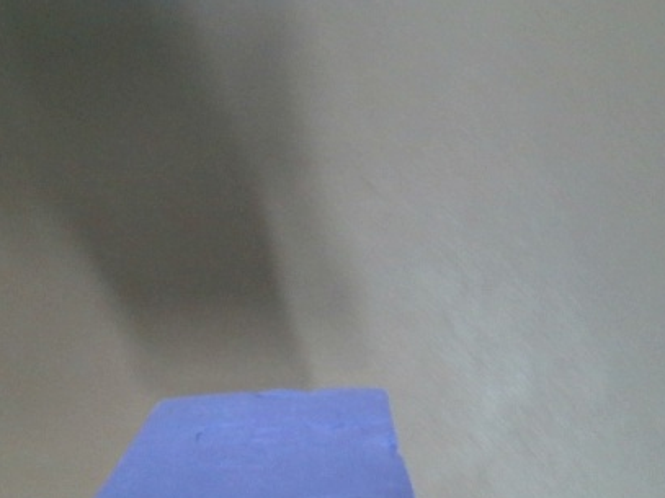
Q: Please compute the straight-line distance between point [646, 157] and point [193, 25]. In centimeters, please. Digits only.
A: 18.6
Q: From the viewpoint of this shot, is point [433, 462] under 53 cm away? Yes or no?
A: yes
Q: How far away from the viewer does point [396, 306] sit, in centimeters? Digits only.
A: 26.3
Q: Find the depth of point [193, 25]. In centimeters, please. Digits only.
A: 25.2
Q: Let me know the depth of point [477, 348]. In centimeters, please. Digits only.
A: 26.4
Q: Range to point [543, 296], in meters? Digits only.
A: 0.261
